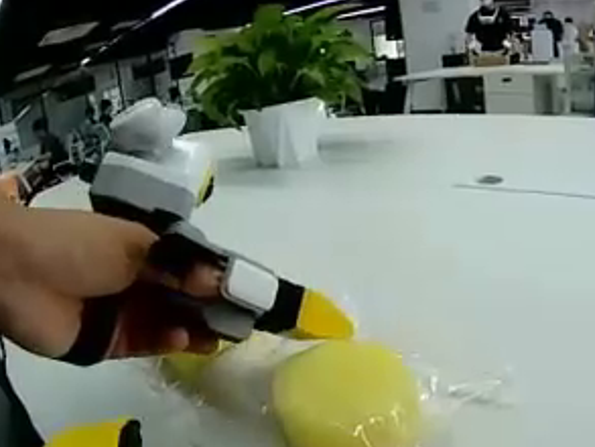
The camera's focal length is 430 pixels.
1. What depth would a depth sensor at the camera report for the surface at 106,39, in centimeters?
564
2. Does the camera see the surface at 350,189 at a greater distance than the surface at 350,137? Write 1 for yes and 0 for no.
0
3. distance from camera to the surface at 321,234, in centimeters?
51
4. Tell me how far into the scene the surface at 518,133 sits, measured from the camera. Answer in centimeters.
81
